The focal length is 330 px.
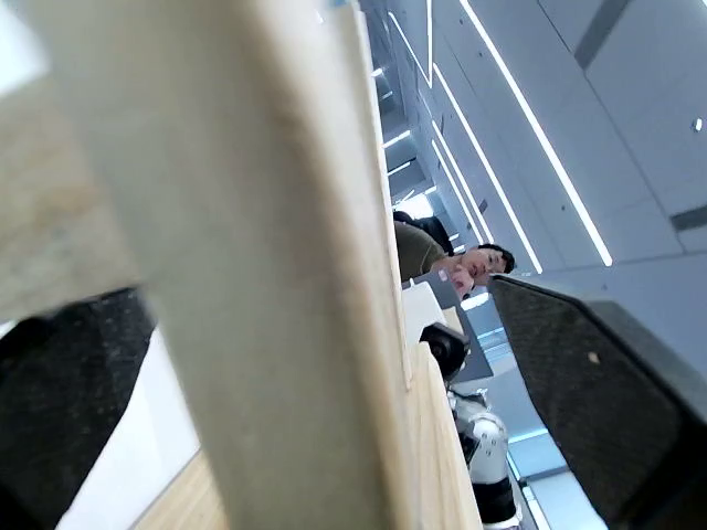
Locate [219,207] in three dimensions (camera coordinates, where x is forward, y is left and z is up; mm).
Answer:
(50, 20, 11)

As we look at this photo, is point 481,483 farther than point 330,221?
Yes

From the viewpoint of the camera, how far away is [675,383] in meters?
0.047

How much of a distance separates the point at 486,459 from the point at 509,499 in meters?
0.059

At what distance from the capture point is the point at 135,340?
66 millimetres

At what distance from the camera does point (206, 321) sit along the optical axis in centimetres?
5.5

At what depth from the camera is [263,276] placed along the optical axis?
5.1 cm

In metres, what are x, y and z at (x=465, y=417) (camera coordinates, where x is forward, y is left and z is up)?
(0.364, -0.122, -0.150)

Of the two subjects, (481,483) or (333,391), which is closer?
(333,391)

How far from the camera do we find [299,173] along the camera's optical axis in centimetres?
5.1

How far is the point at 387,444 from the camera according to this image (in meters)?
0.057

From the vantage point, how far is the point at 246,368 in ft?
0.178

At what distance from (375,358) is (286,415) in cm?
1.7

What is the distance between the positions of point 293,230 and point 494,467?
402 mm

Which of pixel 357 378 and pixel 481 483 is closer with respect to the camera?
pixel 357 378

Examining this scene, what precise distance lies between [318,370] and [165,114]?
44mm

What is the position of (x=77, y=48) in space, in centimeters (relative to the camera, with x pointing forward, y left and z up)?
(4.8, 4.0, 3.4)

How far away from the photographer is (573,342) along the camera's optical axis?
6.2 centimetres

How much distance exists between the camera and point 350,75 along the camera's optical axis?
64mm

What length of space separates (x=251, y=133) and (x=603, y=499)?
0.083 meters

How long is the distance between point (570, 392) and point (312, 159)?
0.062 meters
